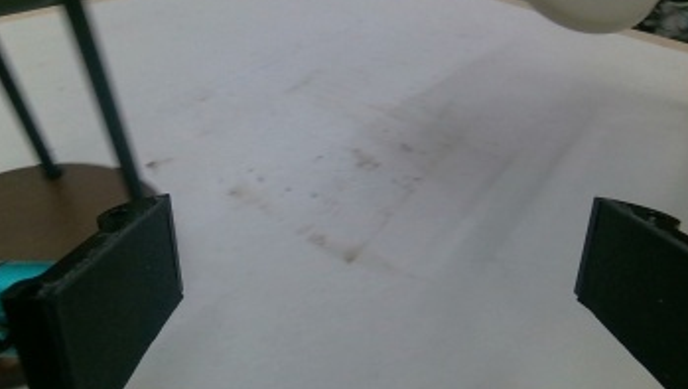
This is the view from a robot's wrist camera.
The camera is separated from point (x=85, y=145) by 9.1 in.
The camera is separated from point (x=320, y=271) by 7.2 in.
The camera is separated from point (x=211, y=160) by 9.2 in.
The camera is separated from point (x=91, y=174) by 7.8 in.
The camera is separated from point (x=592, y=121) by 12.6 in.
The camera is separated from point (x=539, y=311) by 7.1 in.
